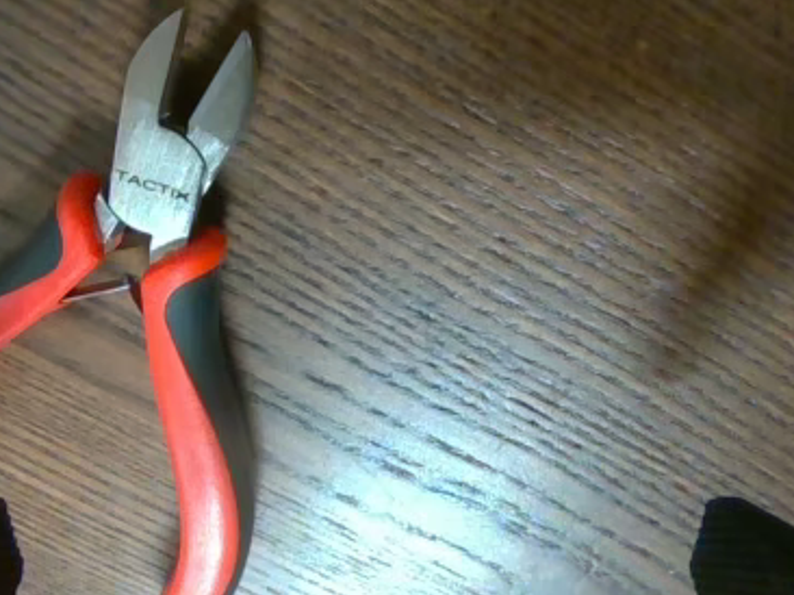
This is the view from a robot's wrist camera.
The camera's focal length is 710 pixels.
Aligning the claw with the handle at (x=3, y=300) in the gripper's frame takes 5.1 cm to the left and 2.5 cm up.
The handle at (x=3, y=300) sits 6.0 cm from the gripper's fingertips.
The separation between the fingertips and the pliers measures 5.6 cm.
